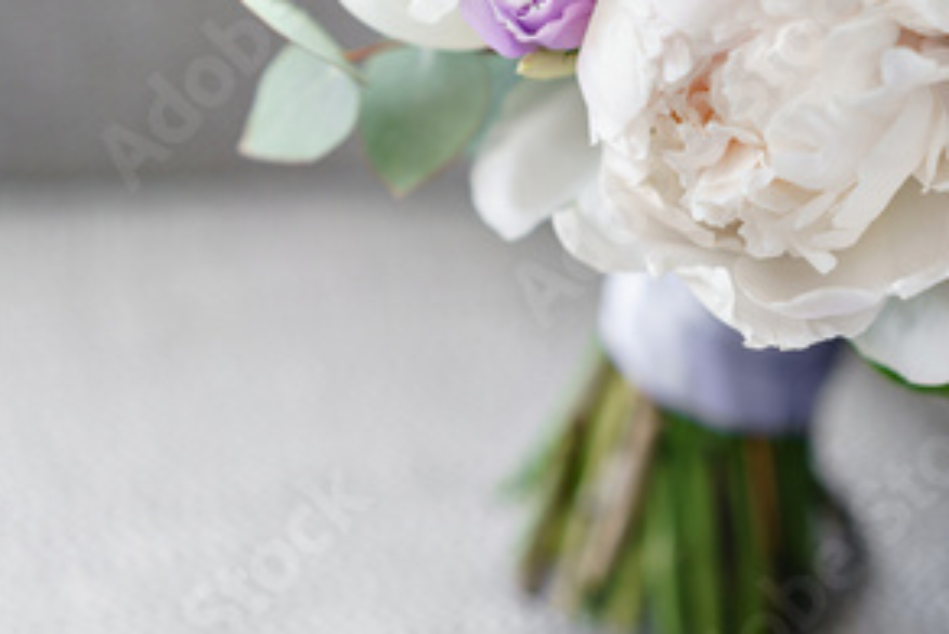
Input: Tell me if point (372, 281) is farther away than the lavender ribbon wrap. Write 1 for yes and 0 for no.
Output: 1
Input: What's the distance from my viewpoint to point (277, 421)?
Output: About 57.5 cm
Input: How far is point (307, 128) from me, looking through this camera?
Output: About 39.1 cm
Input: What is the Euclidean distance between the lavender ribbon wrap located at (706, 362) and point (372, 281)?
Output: About 19.5 cm
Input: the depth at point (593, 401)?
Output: About 51.7 cm
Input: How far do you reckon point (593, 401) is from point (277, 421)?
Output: About 11.4 cm
